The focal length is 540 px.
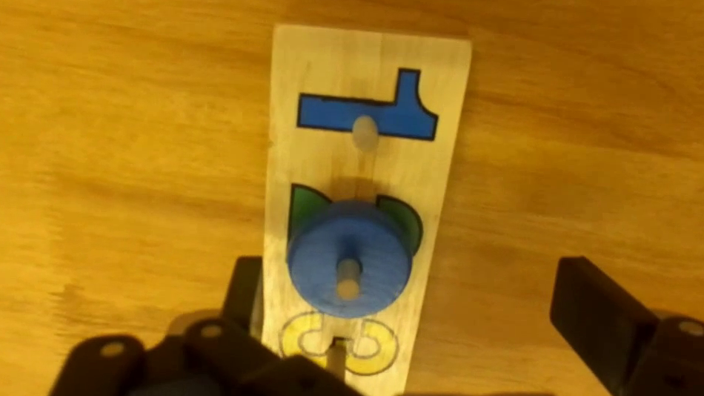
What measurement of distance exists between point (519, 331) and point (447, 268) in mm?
38

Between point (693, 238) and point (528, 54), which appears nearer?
point (528, 54)

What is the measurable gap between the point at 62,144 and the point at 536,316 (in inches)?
6.70

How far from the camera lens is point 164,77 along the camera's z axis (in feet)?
0.528

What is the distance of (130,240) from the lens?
18.4cm

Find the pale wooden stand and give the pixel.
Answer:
(313, 157)

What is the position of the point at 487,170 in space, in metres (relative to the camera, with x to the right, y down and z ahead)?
(0.042, -0.008, 0.172)

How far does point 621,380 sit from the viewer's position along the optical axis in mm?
132

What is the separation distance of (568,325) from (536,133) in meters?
0.056

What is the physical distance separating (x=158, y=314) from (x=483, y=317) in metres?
0.118

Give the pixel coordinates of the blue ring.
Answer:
[317, 261]

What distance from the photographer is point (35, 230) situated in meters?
0.182

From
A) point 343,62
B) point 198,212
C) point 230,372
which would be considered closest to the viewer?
point 230,372

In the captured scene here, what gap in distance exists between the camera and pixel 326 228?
0.157 metres

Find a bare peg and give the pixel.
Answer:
(365,134)

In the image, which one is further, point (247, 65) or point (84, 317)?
point (84, 317)

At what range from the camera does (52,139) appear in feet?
0.554

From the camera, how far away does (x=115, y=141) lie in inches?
6.65

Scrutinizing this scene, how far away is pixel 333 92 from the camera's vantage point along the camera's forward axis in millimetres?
154

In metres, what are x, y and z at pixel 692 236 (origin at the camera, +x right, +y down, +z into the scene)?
(0.108, 0.012, 0.181)
